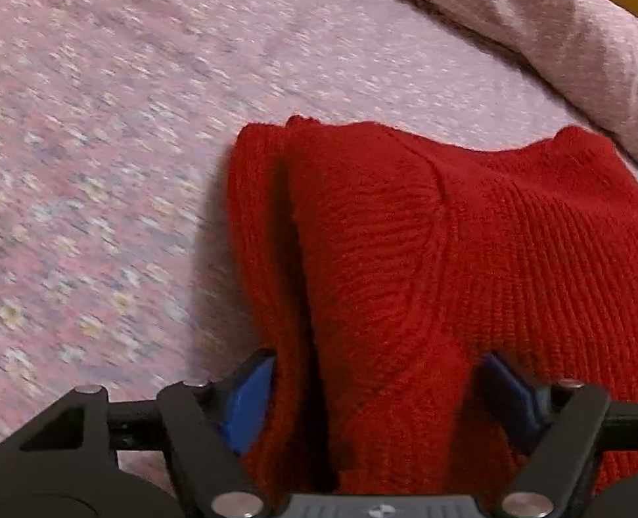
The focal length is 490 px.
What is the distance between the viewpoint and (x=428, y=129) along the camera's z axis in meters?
0.391

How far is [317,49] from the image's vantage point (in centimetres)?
37.1

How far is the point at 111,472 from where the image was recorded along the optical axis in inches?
2.64

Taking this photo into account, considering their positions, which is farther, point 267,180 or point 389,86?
point 389,86

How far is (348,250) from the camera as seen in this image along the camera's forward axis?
156 millimetres

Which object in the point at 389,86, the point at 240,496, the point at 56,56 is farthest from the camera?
the point at 389,86

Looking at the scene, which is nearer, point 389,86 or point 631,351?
point 631,351

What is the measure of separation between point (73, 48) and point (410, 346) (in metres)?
0.244

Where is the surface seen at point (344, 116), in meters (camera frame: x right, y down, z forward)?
(0.017, -0.101, 0.339)

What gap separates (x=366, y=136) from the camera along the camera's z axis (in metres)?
0.185

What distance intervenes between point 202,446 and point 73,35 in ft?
0.869

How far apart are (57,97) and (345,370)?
7.83 inches

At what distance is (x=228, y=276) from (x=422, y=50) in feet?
1.200

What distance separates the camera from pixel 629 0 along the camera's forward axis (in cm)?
180.1

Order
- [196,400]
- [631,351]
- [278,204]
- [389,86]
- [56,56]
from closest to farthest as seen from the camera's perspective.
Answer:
1. [196,400]
2. [631,351]
3. [278,204]
4. [56,56]
5. [389,86]

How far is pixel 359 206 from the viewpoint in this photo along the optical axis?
164 millimetres

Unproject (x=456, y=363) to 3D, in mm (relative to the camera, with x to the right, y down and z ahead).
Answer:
(40, 31, 141)

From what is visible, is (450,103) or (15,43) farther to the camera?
(450,103)

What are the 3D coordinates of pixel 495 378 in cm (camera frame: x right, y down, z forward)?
(4.9, 3.4, 12.9)

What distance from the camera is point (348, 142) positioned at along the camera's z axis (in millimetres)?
182

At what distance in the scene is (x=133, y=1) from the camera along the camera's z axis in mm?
286

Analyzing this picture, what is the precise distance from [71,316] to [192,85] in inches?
6.33

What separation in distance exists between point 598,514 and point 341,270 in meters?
0.110
